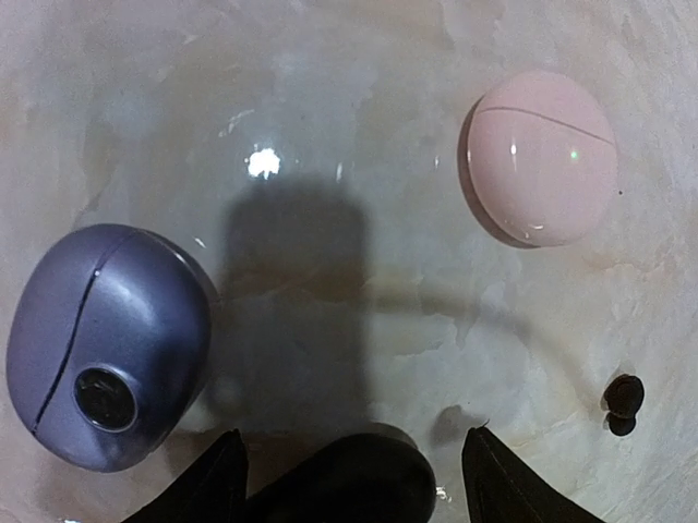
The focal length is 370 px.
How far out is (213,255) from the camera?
0.089 meters

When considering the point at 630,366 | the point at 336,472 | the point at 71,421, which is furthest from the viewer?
the point at 630,366

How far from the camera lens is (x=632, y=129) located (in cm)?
11.1

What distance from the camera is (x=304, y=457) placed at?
10.0cm

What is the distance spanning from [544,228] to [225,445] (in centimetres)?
10.0

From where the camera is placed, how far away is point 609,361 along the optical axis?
0.121 meters

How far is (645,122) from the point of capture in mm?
112

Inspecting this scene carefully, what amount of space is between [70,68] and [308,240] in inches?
3.39

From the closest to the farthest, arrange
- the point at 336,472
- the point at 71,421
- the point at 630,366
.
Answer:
the point at 71,421
the point at 336,472
the point at 630,366

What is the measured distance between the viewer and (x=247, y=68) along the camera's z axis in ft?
0.278

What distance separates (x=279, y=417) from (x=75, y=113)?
10.3 centimetres

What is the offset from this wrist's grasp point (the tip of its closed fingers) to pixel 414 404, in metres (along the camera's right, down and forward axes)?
(0.018, -0.009, 0.012)

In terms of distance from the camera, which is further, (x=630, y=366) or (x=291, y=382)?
(x=630, y=366)

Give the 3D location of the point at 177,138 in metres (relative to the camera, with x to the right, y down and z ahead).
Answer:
(-0.044, -0.031, 0.084)

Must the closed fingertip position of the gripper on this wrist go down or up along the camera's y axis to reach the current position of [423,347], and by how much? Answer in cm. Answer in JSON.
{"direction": "up", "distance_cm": 2.8}

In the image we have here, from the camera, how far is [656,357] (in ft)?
0.423

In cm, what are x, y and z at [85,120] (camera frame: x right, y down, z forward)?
(-7.1, -3.8, 7.8)

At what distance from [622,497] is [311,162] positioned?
0.774 ft

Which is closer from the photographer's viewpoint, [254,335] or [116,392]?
[116,392]

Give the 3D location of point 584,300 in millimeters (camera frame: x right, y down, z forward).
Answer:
(82, 14, 113)

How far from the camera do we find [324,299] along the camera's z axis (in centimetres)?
9.6

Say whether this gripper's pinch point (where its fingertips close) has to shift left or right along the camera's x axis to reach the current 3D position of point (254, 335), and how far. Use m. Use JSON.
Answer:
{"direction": "left", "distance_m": 0.026}

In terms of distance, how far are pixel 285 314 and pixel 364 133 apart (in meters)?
0.051

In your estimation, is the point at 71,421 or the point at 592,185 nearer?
the point at 71,421

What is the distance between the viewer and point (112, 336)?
0.200 feet

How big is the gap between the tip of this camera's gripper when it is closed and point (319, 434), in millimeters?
13

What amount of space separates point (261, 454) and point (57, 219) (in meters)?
0.089
